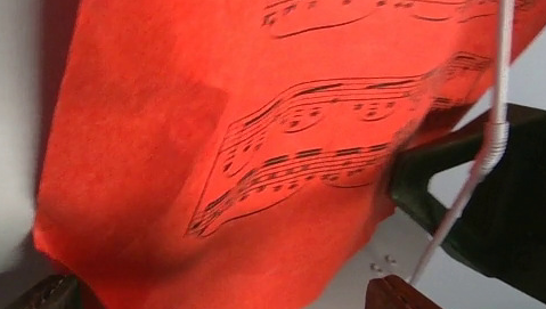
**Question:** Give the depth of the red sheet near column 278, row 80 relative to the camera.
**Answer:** 4 in

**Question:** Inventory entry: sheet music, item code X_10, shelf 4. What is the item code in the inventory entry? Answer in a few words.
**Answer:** X_10

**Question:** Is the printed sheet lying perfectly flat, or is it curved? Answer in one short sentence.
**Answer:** The sheet is curved and wavy.

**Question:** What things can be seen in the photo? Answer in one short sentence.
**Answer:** There is a red sheet with music printed on it, a thin pale rod or cord, a dark green object and two dark tips at the bottom edge.

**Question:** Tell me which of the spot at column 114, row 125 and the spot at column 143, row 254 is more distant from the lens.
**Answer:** the spot at column 143, row 254

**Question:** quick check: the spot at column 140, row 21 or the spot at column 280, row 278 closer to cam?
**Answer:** the spot at column 140, row 21

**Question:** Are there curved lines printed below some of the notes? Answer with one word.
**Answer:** Yes

